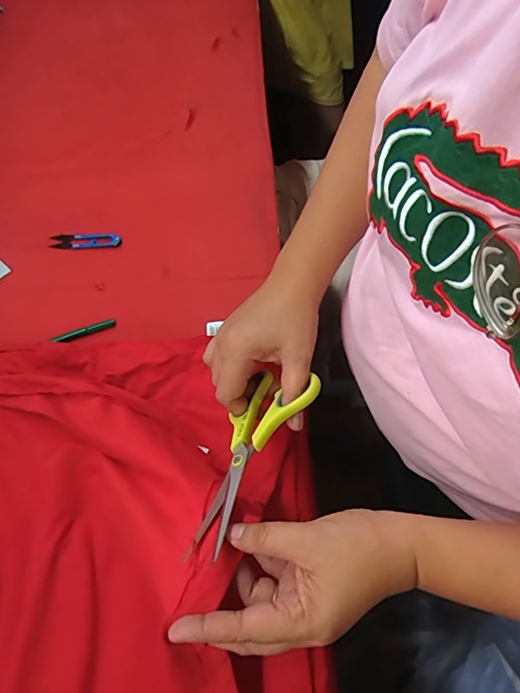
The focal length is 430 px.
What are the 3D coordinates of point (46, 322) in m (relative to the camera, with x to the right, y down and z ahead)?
(-0.279, -0.032, 0.567)

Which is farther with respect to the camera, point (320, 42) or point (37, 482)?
point (320, 42)

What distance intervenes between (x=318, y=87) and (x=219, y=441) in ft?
3.566

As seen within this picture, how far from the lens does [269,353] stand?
0.380 m

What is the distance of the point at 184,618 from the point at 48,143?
2.355 feet

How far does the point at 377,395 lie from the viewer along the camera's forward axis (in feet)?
1.225

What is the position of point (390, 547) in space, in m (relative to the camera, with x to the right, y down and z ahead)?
(0.086, 0.132, 0.286)

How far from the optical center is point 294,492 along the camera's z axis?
456mm

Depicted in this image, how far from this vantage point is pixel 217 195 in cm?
68.7

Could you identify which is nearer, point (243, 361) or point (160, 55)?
point (243, 361)

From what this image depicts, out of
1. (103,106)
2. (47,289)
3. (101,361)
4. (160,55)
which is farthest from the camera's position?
(160,55)

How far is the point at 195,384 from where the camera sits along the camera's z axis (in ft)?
1.664

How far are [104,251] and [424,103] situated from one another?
20.12 inches

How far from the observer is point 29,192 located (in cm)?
65.7

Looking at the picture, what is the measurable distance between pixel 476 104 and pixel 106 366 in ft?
1.441

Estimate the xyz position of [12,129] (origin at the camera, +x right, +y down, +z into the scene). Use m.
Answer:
(-0.402, -0.353, 0.705)

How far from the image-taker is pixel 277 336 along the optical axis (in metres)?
0.375

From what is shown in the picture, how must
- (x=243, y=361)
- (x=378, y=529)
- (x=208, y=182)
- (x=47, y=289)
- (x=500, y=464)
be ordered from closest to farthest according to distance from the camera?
1. (x=500, y=464)
2. (x=378, y=529)
3. (x=243, y=361)
4. (x=47, y=289)
5. (x=208, y=182)

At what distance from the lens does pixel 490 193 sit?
0.199 meters

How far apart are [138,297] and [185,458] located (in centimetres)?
26.6

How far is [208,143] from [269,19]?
1.654 ft

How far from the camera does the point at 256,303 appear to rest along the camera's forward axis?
0.399 metres
